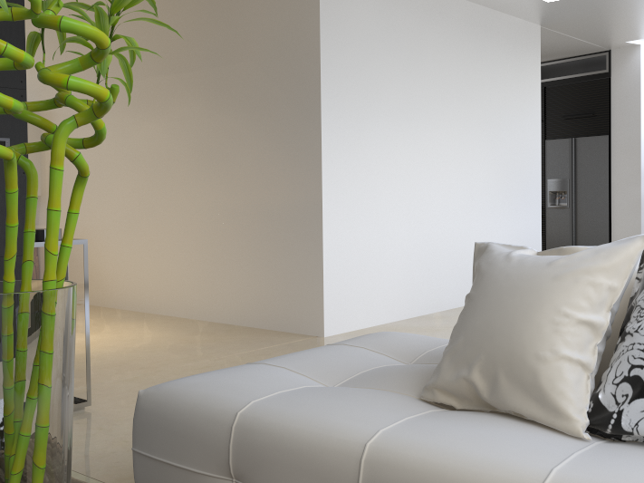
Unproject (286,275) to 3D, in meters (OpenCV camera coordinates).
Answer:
(-0.28, 0.27, 6.32)

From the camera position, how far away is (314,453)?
210 cm

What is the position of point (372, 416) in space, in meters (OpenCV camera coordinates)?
(0.14, 0.47, 2.18)

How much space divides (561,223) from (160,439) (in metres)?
9.63

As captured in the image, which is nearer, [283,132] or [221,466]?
[221,466]

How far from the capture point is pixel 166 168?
7181 millimetres

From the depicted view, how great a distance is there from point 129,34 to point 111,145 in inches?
42.0

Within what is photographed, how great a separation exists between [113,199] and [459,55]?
3574mm

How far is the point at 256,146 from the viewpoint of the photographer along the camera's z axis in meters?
6.45

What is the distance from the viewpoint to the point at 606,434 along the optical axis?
6.67 feet

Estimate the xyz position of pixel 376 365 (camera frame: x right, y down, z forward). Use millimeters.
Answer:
(191, 439, 2872)

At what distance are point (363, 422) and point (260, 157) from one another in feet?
14.7

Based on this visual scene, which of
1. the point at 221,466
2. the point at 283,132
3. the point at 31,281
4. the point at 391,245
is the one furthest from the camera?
the point at 391,245

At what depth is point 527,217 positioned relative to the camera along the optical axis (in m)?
8.74

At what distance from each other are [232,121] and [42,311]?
218 inches

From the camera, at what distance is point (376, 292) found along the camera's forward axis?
6617mm

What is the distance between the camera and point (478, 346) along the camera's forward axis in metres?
2.21

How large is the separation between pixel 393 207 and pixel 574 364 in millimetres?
4763

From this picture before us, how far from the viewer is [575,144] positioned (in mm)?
11036

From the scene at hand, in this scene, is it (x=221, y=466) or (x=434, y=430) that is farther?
(x=221, y=466)

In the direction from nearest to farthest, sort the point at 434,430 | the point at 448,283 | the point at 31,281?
the point at 31,281
the point at 434,430
the point at 448,283

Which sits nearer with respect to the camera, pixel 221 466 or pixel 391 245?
pixel 221 466

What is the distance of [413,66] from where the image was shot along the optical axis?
22.8ft
